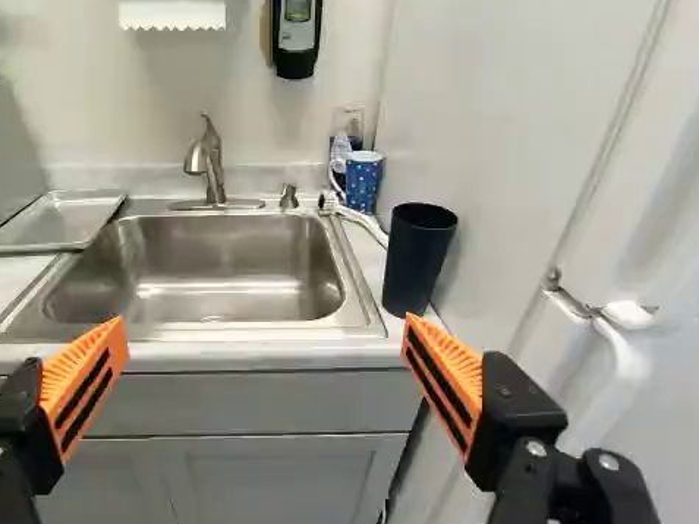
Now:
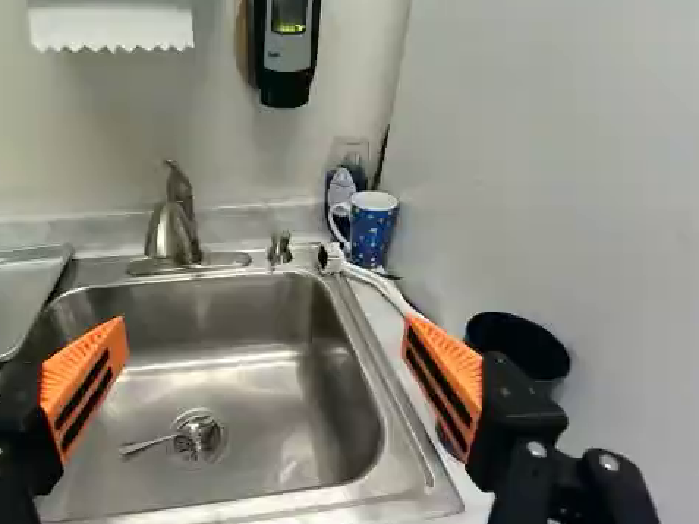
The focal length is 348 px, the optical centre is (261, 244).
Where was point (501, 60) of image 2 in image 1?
[437, 31]
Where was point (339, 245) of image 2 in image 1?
[335, 193]
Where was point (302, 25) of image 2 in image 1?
[308, 15]
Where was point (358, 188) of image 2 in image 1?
[353, 148]
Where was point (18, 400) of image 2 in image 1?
on the gripper
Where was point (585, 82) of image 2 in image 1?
[472, 36]
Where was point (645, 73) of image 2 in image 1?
[494, 23]
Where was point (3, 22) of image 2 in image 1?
[96, 15]
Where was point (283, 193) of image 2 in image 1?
[295, 156]
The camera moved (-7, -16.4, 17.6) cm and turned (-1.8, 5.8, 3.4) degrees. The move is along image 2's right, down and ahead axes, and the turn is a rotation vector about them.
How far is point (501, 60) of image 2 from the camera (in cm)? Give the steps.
Same point in image 1: (437, 31)
Lens distortion: small
With the camera's turn undone = (437, 31) rotated by (1.8, -5.8, -3.4) degrees = (385, 16)
Parallax in x = 385 − 501 = -116 px
Pixels from centre = 385 − 261 = 124 px
Depth = (focal length × move right − pixels from centre × move ahead) / parallax = (348 × (-7) − 124 × 17.6) / (-116) = (-2436 − 2182.4) / (-116) = -4618.4 / (-116) = 39.8 cm
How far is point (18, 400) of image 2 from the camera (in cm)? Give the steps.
Same point in image 1: it moves with the camera, so can't triangulate
Depth ≈ 11.3 cm
